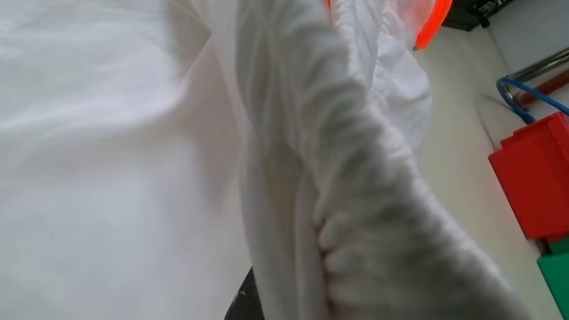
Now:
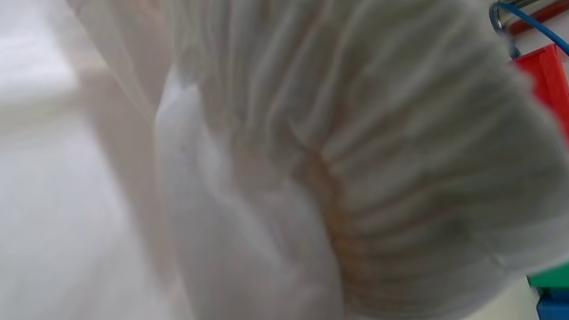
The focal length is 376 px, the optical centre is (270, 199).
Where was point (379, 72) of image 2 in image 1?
moved
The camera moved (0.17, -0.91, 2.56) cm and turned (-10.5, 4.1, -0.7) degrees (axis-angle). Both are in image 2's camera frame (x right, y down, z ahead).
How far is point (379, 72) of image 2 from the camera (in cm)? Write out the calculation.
In image 1: it moved, so can't triangulate
Depth ≈ 6.1 cm
